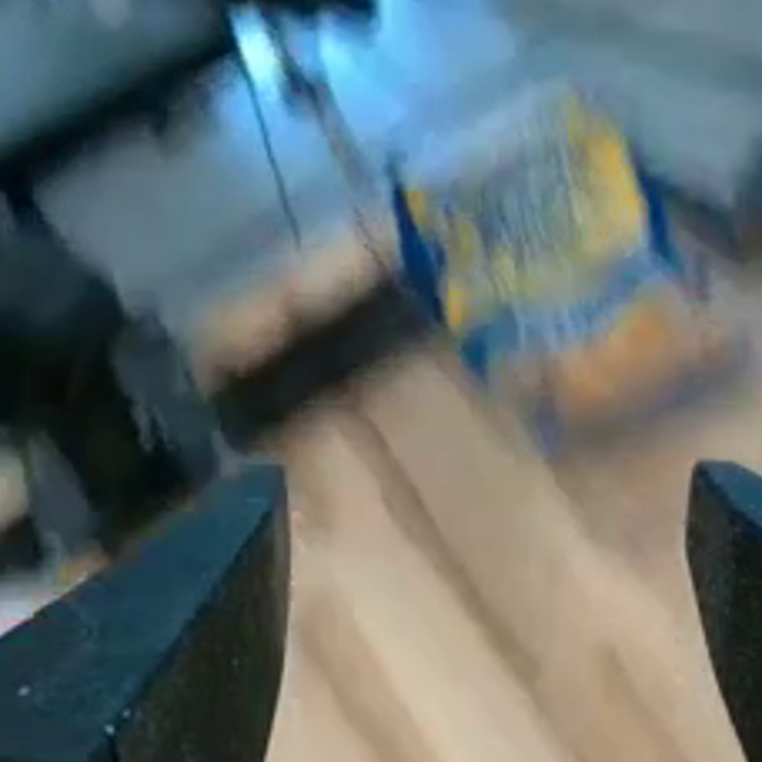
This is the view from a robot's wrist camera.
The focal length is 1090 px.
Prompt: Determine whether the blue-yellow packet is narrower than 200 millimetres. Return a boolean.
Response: True

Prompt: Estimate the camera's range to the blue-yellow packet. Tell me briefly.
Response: Close to 569 millimetres.

